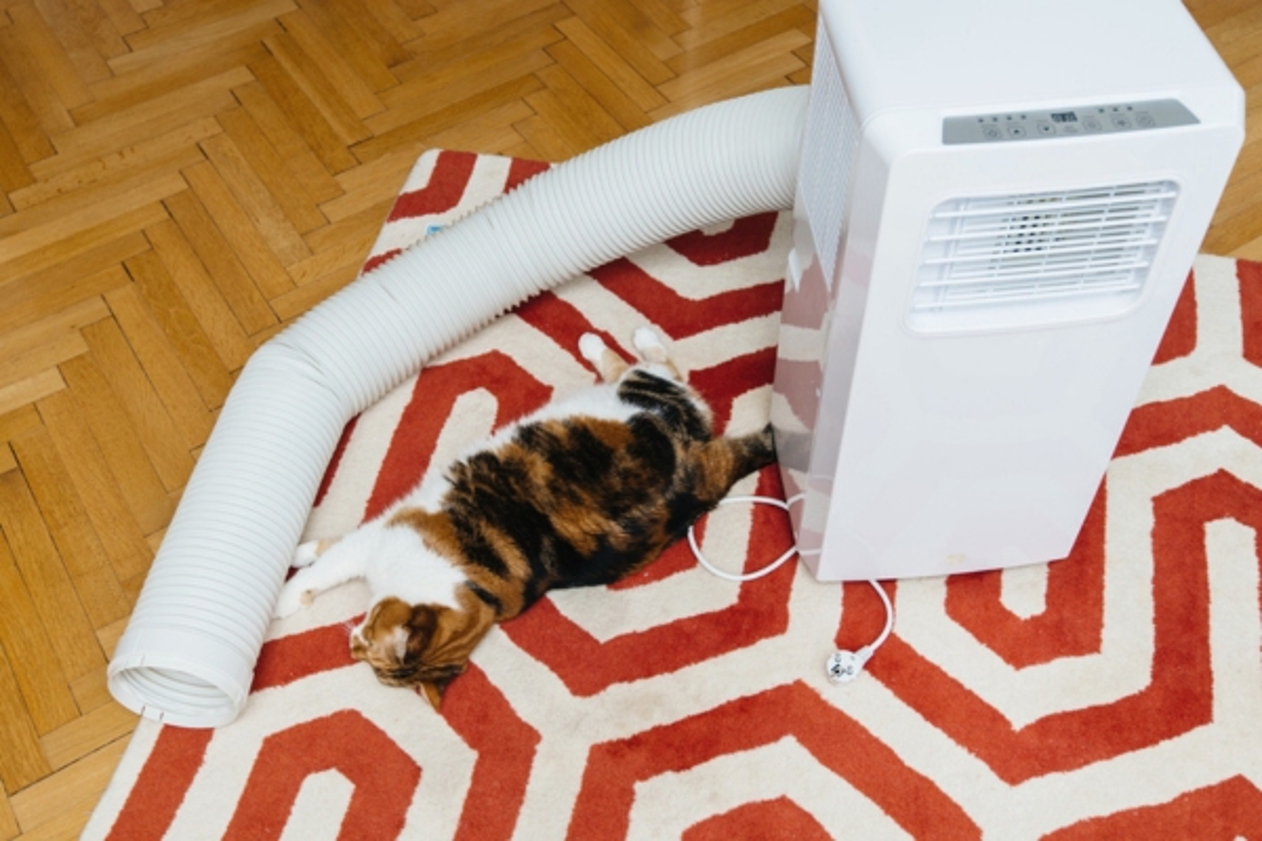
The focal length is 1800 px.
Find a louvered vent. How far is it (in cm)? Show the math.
Location: (1040, 257)
Edge pixels: (916, 289), (1168, 219)
Size in the image = √((1168 - 916)² + (289 - 219)²) = 262 px
Actual size ≈ 24.1 cm
Distance from the camera = focal length × actual size / size in the image = 1800 × 24.1 / 262 = 165.6 cm
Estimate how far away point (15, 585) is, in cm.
206.9
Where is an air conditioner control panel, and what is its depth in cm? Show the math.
Location: (1067, 122)
Edge pixels: (943, 131), (1193, 114)
Size in the image = √((1193 - 943)² + (131 - 114)²) = 251 px
Actual size ≈ 22.0 cm
Distance from the camera = focal length × actual size / size in the image = 1800 × 22.0 / 251 = 157.8 cm
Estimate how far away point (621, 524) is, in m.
1.98
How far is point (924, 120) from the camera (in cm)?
158.0
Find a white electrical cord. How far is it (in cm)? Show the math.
Location: (838, 659)
Edge pixels: (720, 503), (869, 659)
Size in the image = √((869 - 720)² + (659 - 503)²) = 216 px
Actual size ≈ 23.5 cm
Distance from the camera = focal length × actual size / size in the image = 1800 × 23.5 / 216 = 195.8 cm
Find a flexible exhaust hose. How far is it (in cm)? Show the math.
Location: (381, 354)
Edge pixels: (110, 663), (804, 89)
Size in the image = √((804 - 110)² + (663 - 89)²) = 901 px
Actual size ≈ 106.2 cm
Distance from the camera = focal length × actual size / size in the image = 1800 × 106.2 / 901 = 212.2 cm
